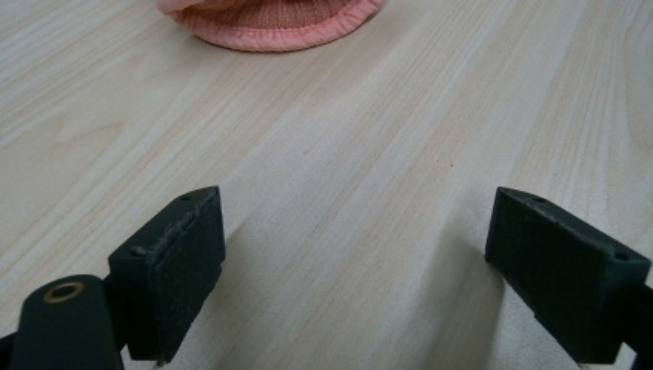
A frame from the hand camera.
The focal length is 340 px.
If I'm looking through this camera, how far away is pixel 456,131? No need to be exact. Spell it out.
Answer: thirteen centimetres
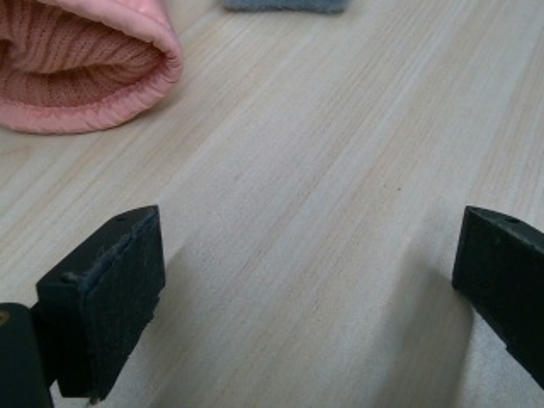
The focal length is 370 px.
If I'm looking through this camera, how far away is pixel 89,204? No need to be exact. Spell it out.
Answer: eleven centimetres
